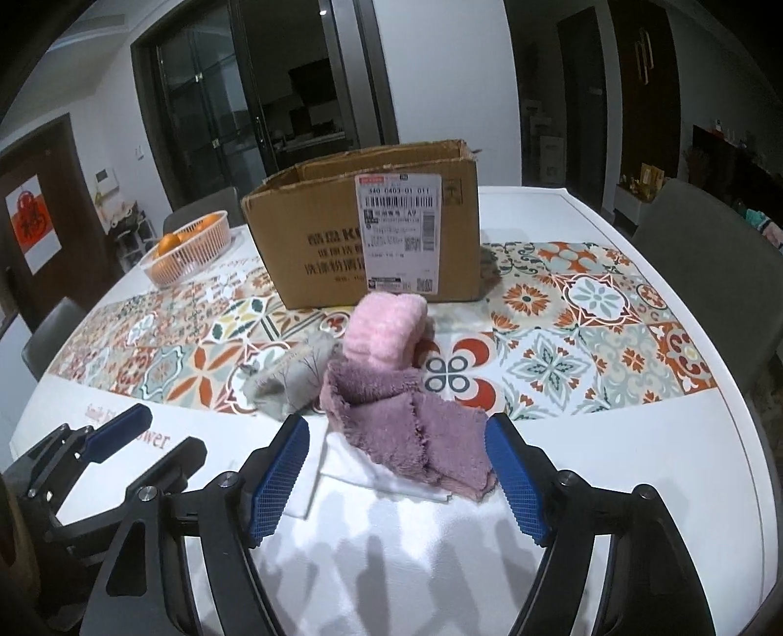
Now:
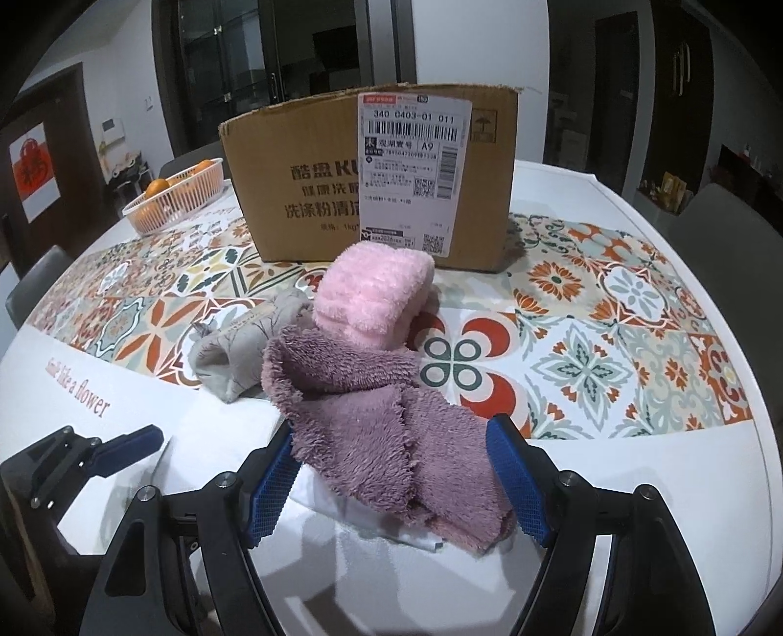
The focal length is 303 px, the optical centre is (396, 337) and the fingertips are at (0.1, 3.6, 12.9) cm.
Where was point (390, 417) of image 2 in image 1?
[406, 412]
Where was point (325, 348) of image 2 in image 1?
[358, 373]
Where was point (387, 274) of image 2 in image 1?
[394, 317]
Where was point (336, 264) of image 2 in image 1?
[356, 313]
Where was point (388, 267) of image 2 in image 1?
[394, 312]
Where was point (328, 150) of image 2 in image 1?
[336, 221]
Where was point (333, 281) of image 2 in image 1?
[356, 326]
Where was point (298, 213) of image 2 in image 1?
[316, 270]
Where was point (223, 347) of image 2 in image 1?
[280, 380]
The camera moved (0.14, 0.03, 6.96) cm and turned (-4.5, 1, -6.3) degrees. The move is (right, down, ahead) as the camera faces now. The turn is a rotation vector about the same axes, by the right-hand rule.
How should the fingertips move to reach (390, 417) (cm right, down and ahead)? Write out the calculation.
In image 1: (406, 412)
Lens distortion: small
Corrected for the turn = (406, 412) rotated by (4.5, -1, 6.3) degrees = (394, 388)
Shift in y = 388 - 417 = -29 px
Pixels from centre = 388 - 337 = 51 px
Depth = (focal length · move down - pixels from centre · move ahead) / shift = (303 · 0.03 - 51 · 6.96) / (-29) = (9.09 - 354.96) / (-29) = -345.87 / (-29) = 11.9 cm
Right of the camera = (x - centre x) · depth / focal length = (390 - 396) · 11.9 / 303 = -0.2 cm
Down from the camera = (y - centre y) · depth / focal length = (417 - 337) · 11.9 / 303 = 3.1 cm
Offset = (right, down, depth) - fingertips = (-0.2, 3.1, 11.9) - (0.1, 3.6, 12.9) = (-0.3, -0.5, -1.0) cm
Between the fingers? yes
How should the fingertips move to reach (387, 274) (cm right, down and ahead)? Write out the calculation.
In image 1: (394, 317)
Lens distortion: too large to triangulate
Depth ≈ 16.1 cm
Right of the camera = (x - centre x) · depth / focal length = (387 - 396) · 16.1 / 303 = -0.5 cm
Down from the camera = (y - centre y) · depth / focal length = (274 - 337) · 16.1 / 303 = -3.3 cm
Offset = (right, down, depth) - fingertips = (-0.5, -3.3, 16.1) - (0.1, 3.6, 12.9) = (-0.6, -6.9, 3.2) cm
Between the fingers? no
